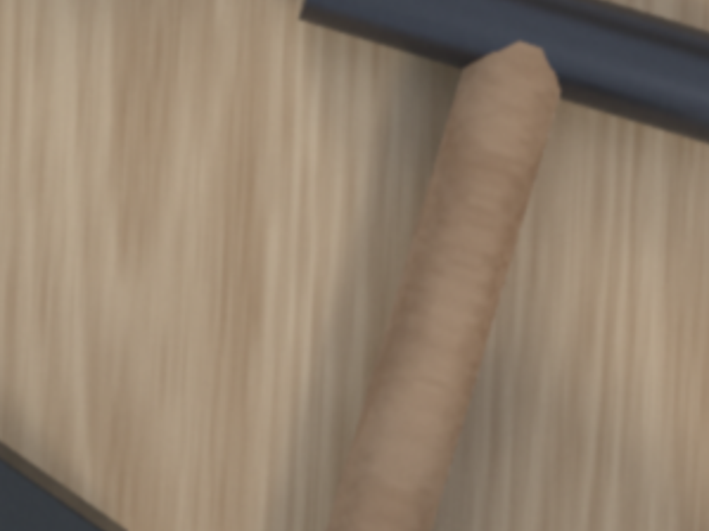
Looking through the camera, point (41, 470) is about 58 centimetres away.
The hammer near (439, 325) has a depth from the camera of 57 centimetres.
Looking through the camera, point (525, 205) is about 58 centimetres away.
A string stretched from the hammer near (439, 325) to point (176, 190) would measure 8 centimetres.
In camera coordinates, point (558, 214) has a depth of 60 centimetres.
